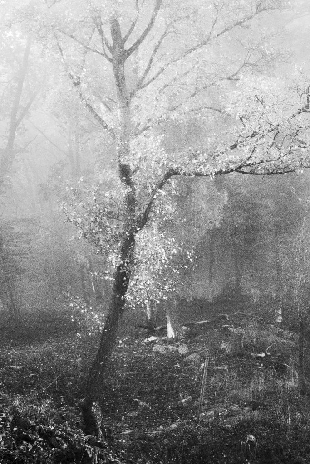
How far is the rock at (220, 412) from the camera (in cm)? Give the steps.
Edge pixels: (213, 412), (227, 410)
Physical span: about 37.2 cm
Span in pixels = sqrt((227 - 213)^2 + (412 - 410)^2) = 14 px
Focal length: about 340 px
Distance from the camera = focal length * physical span / span in pixels = 340 * 37.2 / 14 = 903.4 cm
